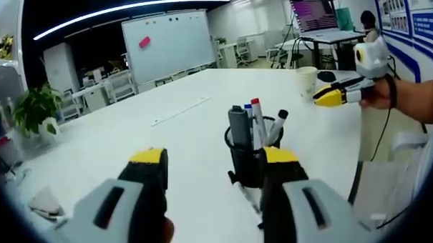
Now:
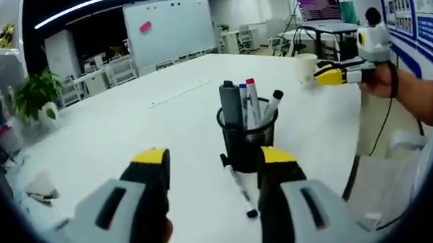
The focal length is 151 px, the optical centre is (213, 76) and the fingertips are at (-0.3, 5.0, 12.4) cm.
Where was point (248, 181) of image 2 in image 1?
[257, 195]
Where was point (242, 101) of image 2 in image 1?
[249, 122]
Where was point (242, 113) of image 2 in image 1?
[250, 134]
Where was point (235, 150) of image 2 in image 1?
[243, 167]
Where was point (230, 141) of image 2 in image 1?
[238, 160]
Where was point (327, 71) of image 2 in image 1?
[327, 92]
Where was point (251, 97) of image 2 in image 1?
[256, 116]
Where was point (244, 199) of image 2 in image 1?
[254, 213]
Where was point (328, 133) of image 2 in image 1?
[330, 145]
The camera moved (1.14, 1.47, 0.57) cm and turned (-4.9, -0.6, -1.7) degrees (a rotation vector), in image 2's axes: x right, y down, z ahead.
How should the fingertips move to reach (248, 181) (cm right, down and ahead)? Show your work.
In image 1: (257, 195)
Lens distortion: too large to triangulate
Estimated depth ≈ 18.5 cm
Right of the camera ≈ 5.4 cm
Down from the camera ≈ 16.1 cm
Offset = (right, down, depth) - fingertips = (5.4, 16.1, 18.5) - (-0.3, 5.0, 12.4) = (5.7, 11.1, 6.1) cm
Would the fingertips close on that exact spot? no
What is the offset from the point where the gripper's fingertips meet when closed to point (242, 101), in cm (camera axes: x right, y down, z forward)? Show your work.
In image 1: (249, 122)
Lens distortion: small
Without the rotation = (249, 122) rotated by (4.9, 0.6, 1.7) degrees = (249, 109)
Disparity in y = 109 - 101 = 8 px, too small to triangulate
Estimated depth ≈ 23.3 cm
Right of the camera = (x - centre x) × depth / focal length = (242 - 213) × 23.3 / 151 = 4.5 cm
Down from the camera = (y - centre y) × depth / focal length = (101 - 76) × 23.3 / 151 = 3.9 cm
Offset = (right, down, depth) - fingertips = (4.5, 3.9, 23.3) - (-0.3, 5.0, 12.4) = (4.8, -1.1, 10.9) cm
Would the fingertips close on that exact spot? no
